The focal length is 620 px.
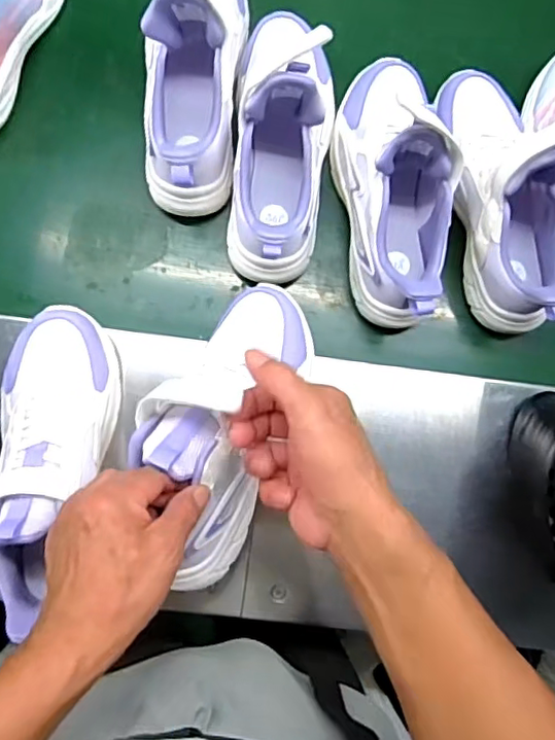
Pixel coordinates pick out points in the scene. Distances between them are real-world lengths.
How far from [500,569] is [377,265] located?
299 millimetres

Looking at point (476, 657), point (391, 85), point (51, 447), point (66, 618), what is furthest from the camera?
point (391, 85)

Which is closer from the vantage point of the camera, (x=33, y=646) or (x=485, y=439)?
(x=33, y=646)

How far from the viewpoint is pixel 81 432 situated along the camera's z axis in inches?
19.62

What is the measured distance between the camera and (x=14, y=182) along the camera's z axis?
603 mm

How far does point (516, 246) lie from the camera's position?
0.604 metres

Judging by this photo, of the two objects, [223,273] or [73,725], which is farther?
[223,273]

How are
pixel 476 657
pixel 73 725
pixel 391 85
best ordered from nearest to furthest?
1. pixel 476 657
2. pixel 73 725
3. pixel 391 85

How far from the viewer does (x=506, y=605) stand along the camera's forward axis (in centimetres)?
57.3

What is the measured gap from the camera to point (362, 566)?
13.90 inches

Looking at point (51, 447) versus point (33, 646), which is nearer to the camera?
point (33, 646)

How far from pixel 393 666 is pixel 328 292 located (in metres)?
0.349

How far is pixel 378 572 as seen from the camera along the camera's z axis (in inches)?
13.69

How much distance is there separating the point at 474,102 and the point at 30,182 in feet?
1.420

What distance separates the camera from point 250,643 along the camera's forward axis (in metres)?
0.535

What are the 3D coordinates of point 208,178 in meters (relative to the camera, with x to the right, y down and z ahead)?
(-0.063, -0.177, 0.564)

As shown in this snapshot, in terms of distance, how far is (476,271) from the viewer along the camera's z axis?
1.889ft

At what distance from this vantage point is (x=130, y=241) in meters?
0.601

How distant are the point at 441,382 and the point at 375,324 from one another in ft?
0.277

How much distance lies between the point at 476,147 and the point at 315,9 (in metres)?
0.231

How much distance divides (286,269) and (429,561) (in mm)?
315

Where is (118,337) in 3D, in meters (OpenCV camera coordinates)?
(-0.150, -0.032, 0.598)

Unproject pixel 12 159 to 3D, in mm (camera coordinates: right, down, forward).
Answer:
(-257, -206, 604)
